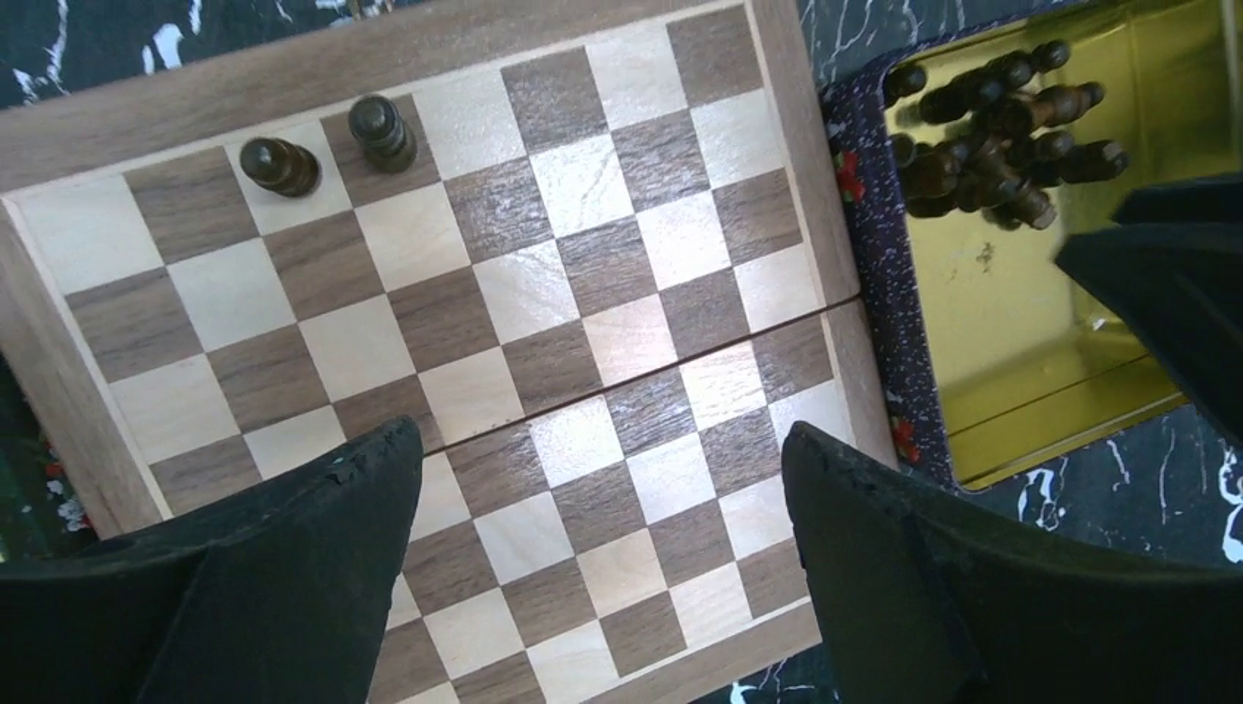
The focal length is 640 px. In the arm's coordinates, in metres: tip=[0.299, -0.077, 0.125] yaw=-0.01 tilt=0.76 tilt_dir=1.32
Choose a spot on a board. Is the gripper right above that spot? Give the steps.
Board: pixel (572, 292)
Where the gripper would land: (550, 374)
Offset right in the picture: about 0.009 m
Offset up in the picture: about 0.030 m
Picture right, in the arm's axes = (cos(yaw), sin(yaw)) = (cos(-0.01), sin(-0.01)) = (1.000, -0.010)
Picture up, in the arm's axes = (-sin(yaw), cos(yaw)) = (0.010, 1.000)
Move = offset right * picture right + offset up * picture up = 0.009 * (1.000, -0.010) + 0.030 * (0.010, 1.000) = (0.009, 0.030) m
New position = tip + move = (0.299, -0.077) + (0.009, 0.030) = (0.308, -0.047) m
Length of the move = sqrt(0.009^2 + 0.030^2) = 0.031 m
Lined up (within 0.02 m)? 0.031 >= 0.02, so no
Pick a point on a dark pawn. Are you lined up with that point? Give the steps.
Dark pawn: pixel (277, 165)
Where the gripper would land: (550, 374)
Offset right in the picture: about -0.078 m
Offset up in the picture: about 0.066 m
Picture right, in the arm's axes = (cos(yaw), sin(yaw)) = (cos(-0.01), sin(-0.01)) = (1.000, -0.010)
Picture up, in the arm's axes = (-sin(yaw), cos(yaw)) = (0.010, 1.000)
Move = offset right * picture right + offset up * picture up = -0.078 * (1.000, -0.010) + 0.066 * (0.010, 1.000) = (-0.077, 0.067) m
New position = tip + move = (0.299, -0.077) + (-0.077, 0.067) = (0.222, -0.010) m
Length of the move = sqrt((-0.077)^2 + 0.067^2) = 0.102 m
Lined up (within 0.02 m)? 0.102 >= 0.02, so no
